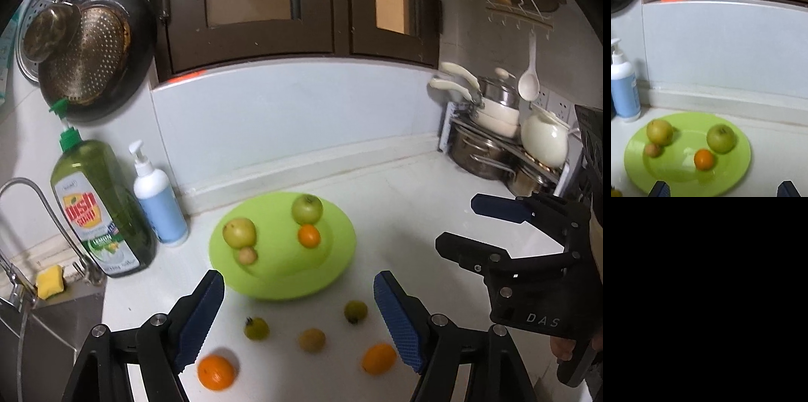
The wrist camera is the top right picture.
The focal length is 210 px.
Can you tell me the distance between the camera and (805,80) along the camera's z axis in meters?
0.41

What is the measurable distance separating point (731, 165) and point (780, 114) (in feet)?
0.60

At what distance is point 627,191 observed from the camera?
287 mm

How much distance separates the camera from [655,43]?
17.45 inches

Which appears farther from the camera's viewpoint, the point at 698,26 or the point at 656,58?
the point at 656,58

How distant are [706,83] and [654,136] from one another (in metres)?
0.17

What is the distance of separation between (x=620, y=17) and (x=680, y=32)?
155 mm

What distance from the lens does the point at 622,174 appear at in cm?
31.8

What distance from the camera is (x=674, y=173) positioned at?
1.043 ft

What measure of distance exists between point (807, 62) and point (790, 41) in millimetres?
55

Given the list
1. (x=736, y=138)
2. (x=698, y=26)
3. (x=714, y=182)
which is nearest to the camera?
(x=714, y=182)

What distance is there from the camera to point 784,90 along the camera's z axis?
16.83 inches

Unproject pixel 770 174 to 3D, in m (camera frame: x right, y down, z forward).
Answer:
(0.101, 0.125, 0.321)

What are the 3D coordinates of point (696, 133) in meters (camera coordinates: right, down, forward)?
(-0.025, 0.068, 0.408)

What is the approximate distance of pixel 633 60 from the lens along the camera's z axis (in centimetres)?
47.6

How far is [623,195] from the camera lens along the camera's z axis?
0.922ft

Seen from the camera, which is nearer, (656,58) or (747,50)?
(747,50)

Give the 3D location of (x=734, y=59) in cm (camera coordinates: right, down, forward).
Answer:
(4.9, -8.2, 42.3)

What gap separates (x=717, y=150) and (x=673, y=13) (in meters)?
0.28

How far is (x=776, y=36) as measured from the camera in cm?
38.0

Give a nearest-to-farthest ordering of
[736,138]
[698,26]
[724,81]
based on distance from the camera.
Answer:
[736,138] < [698,26] < [724,81]

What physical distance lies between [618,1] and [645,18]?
2.98 inches

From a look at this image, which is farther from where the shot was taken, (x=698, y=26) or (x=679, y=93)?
(x=679, y=93)
